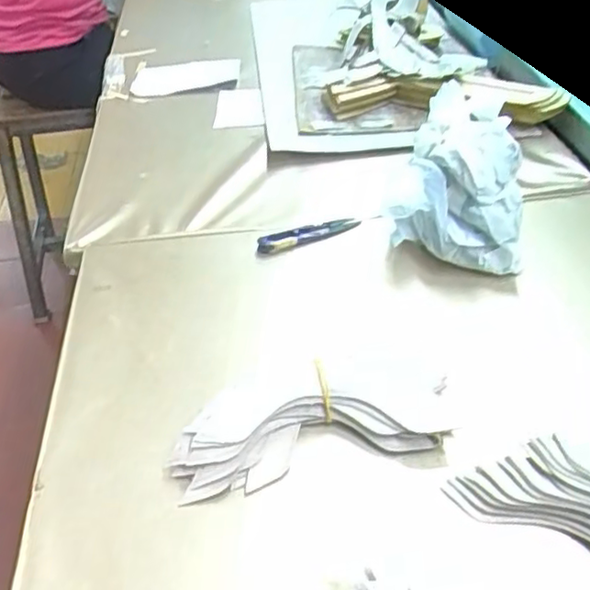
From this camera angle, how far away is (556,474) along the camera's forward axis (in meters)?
0.39

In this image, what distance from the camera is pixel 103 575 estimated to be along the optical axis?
0.38 metres

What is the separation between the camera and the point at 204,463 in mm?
411

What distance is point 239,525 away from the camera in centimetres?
39.6

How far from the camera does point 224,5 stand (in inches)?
49.00

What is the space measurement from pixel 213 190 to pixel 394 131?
222 mm

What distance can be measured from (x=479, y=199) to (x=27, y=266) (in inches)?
45.27

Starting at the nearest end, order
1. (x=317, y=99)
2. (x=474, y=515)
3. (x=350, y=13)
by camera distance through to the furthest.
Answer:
(x=474, y=515) < (x=317, y=99) < (x=350, y=13)

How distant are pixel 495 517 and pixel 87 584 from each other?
23.8cm

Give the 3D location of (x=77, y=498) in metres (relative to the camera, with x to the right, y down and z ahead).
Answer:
(-0.136, 0.128, 0.412)

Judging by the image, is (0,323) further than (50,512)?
Yes

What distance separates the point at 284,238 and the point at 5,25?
0.93 m

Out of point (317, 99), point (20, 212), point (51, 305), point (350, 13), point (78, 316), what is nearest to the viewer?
point (78, 316)

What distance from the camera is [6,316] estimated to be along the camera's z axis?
1.64m

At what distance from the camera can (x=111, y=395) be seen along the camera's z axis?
475mm

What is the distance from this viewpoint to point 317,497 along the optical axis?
0.41m

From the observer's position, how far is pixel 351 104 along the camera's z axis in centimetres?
78.0

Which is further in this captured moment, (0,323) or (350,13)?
(0,323)

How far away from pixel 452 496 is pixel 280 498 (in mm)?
105

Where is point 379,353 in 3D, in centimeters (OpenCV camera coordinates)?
(6.8, 4.7, 53.2)

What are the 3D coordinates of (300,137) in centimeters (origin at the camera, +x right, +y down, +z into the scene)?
(0.6, -18.2, 75.5)

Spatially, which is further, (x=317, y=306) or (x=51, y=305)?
(x=51, y=305)

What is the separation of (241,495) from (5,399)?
1.16m
